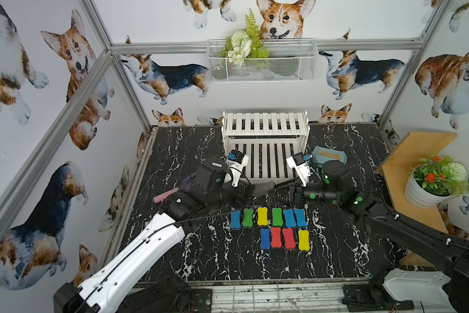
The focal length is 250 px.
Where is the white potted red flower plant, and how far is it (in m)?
(429, 184), 0.777 m
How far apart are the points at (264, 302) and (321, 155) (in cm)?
61.8
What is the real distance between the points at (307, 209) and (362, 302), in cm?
33.3
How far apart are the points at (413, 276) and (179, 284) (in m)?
0.585
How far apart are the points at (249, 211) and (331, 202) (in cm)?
36.8
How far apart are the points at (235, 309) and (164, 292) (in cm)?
25.1
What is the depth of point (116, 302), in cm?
41.3
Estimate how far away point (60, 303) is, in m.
0.387
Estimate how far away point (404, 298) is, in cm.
62.2
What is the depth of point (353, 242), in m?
0.873
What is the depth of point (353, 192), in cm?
64.4
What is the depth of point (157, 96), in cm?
113.7
